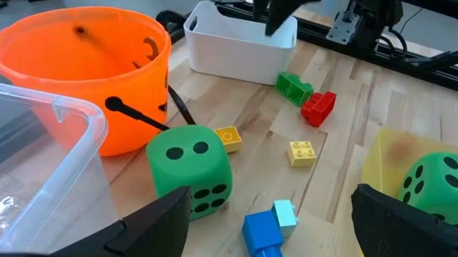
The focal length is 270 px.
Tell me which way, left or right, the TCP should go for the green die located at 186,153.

left

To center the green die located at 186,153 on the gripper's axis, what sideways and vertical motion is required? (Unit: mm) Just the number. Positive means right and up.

(-71, -44)

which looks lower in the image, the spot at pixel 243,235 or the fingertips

the spot at pixel 243,235

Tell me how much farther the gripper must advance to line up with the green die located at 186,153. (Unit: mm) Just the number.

163

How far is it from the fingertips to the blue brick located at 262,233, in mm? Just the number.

186

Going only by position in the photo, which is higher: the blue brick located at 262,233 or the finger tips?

the finger tips

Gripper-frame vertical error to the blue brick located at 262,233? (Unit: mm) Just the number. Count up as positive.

-124

